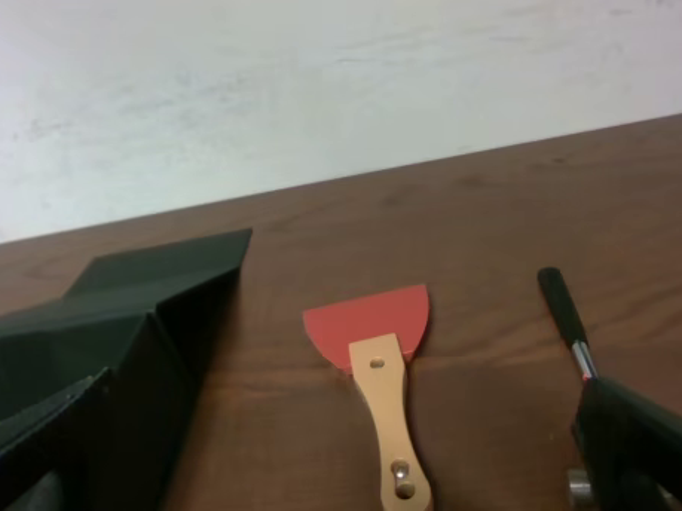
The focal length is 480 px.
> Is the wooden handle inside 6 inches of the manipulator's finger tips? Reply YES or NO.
NO
